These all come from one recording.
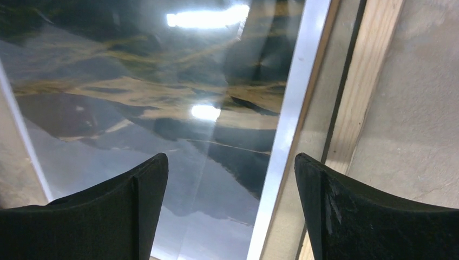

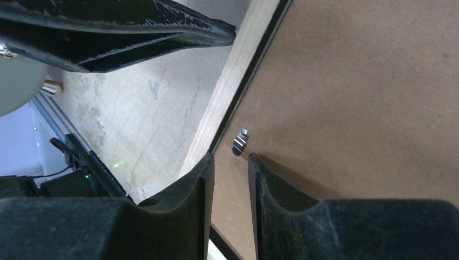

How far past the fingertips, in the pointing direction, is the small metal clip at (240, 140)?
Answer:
It's 1.2 cm.
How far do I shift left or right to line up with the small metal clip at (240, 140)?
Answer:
0.6 cm to the right, roughly.
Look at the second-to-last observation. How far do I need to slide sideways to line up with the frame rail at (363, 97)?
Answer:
It comes to 8.3 cm to the right.
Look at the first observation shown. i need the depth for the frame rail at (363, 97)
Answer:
Roughly 14.7 cm from the viewpoint.
